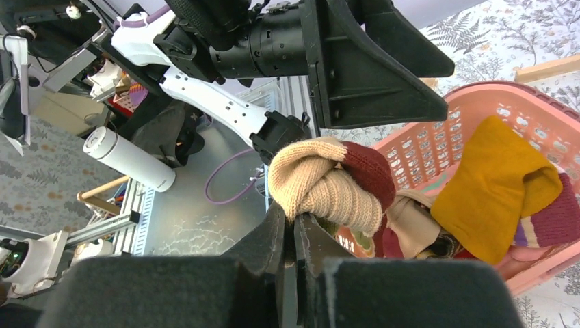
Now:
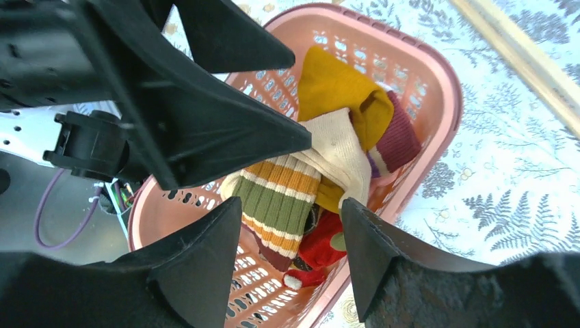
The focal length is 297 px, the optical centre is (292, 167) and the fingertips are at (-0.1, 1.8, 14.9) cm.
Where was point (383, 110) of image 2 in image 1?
[549, 187]
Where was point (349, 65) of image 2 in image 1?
[524, 139]
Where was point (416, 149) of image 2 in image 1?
[577, 234]
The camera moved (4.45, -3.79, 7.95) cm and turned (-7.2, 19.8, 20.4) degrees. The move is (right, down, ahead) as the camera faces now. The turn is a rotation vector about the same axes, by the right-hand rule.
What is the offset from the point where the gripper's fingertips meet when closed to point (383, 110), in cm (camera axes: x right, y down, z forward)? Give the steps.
Match in image 1: (549, 187)
Lens distortion: small
Corrected for the turn = (549, 187) rotated by (7.2, -19.8, -20.4) degrees = (397, 91)
Shift in y = 91 - 110 = -19 px
Pixels from centre = 91 - 167 = -76 px
Depth = (focal length * move down - pixels from centre * move ahead) / shift = (297 * (-3.79) - (-76) * 7.95) / (-19) = (-1125.63 - (-604.2)) / (-19) = -521.43 / (-19) = 27.4 cm
Right of the camera = (x - centre x) * depth / focal length = (383 - 292) * 27.4 / 297 = 8.4 cm
Down from the camera = (y - centre y) * depth / focal length = (110 - 167) * 27.4 / 297 = -5.3 cm
From the fingertips = (right, down, depth) - fingertips = (8.4, -5.3, 27.4) - (-0.1, 1.8, 14.9) = (8.5, -7.1, 12.5) cm
Between the fingers? no
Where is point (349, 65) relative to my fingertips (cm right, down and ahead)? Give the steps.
Match in image 1: (524, 139)
Lens distortion: small, but the shift is too small to rely on once the turn is undone
Depth: about 30.7 cm
Right of the camera = (x - centre x) * depth / focal length = (349 - 292) * 30.7 / 297 = 5.9 cm
Down from the camera = (y - centre y) * depth / focal length = (65 - 167) * 30.7 / 297 = -10.5 cm
From the fingertips = (right, down, depth) - fingertips = (5.9, -10.5, 30.7) - (-0.1, 1.8, 14.9) = (6.0, -12.3, 15.8) cm
Between the fingers? no
